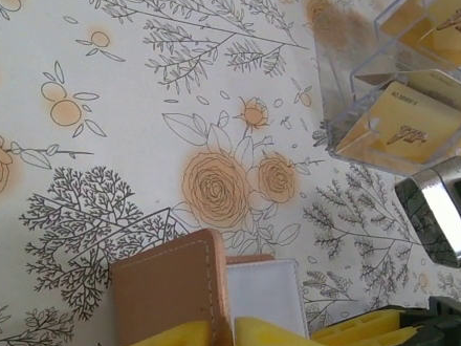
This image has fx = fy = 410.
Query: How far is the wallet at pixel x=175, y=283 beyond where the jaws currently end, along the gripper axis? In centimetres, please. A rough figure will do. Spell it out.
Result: Two centimetres.
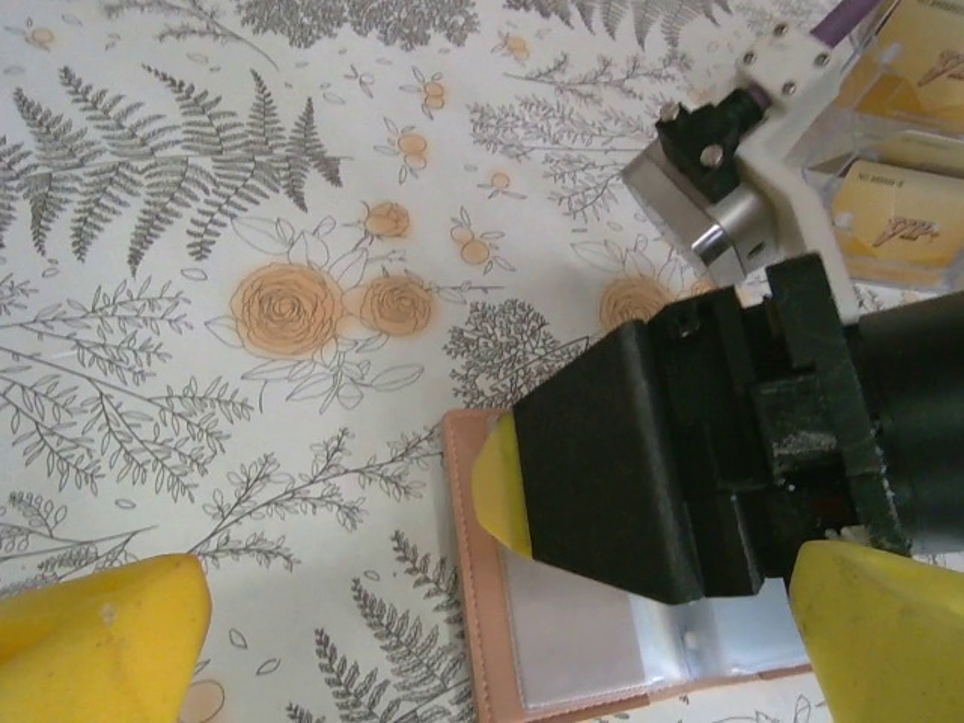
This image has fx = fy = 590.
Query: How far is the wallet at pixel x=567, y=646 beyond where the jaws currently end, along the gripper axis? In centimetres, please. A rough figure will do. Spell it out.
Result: Seven centimetres.
